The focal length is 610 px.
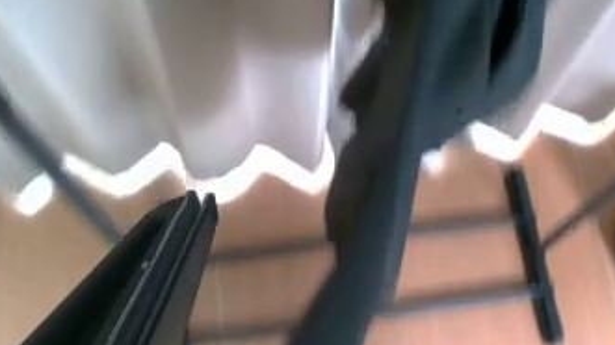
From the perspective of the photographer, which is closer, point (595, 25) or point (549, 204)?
point (595, 25)

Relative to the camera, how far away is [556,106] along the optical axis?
52.12 inches

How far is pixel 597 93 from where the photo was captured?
4.064 feet

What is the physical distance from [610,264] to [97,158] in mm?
1082

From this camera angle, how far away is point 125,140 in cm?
118.7

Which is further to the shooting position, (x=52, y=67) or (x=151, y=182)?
(x=151, y=182)

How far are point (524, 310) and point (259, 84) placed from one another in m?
0.703

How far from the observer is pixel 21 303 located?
1241 mm

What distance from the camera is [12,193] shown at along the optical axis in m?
1.307

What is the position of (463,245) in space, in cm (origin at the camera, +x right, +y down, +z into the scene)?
(33.7, 15.8, 126.8)

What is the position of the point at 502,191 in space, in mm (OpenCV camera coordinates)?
(439, 43, 1322)

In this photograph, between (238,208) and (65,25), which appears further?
(238,208)

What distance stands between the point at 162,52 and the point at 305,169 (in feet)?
1.574

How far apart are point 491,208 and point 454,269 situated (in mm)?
171

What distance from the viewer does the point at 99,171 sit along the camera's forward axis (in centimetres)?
128.0

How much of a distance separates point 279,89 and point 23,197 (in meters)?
0.617

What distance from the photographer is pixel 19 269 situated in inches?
50.09

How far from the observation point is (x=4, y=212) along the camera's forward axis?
132.8cm

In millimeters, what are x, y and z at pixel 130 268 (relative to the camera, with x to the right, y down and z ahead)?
(-53, 30, 189)

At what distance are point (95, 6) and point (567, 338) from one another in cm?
103.7

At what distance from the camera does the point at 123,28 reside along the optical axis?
887 millimetres
